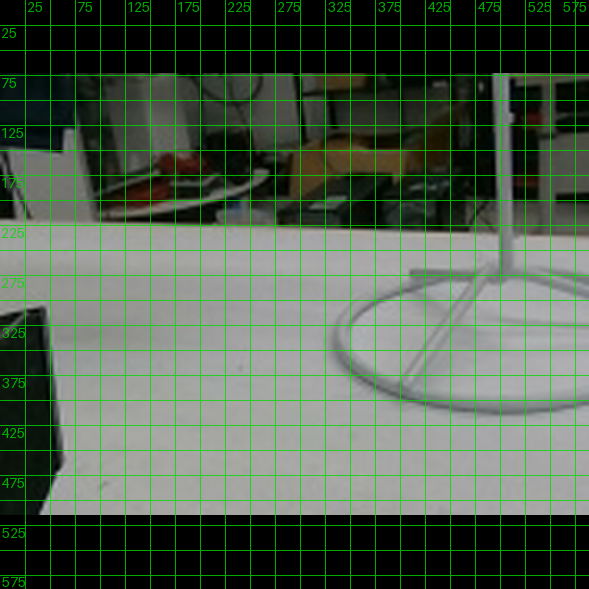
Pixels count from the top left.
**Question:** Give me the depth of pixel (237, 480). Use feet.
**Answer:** Approx. 0.8 feet

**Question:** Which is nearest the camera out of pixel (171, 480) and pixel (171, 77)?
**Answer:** Pixel (171, 480)

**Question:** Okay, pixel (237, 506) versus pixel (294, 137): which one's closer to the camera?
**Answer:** Pixel (237, 506)

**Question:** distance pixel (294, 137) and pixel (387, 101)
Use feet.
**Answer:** Approx. 1.7 feet

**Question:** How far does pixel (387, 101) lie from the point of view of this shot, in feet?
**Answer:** Approx. 10.6 feet

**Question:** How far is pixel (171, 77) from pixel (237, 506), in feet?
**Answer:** Approx. 10.5 feet

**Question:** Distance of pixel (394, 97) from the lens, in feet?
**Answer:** Approx. 10.5 feet

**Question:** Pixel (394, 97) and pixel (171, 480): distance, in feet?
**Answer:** Approx. 10.3 feet

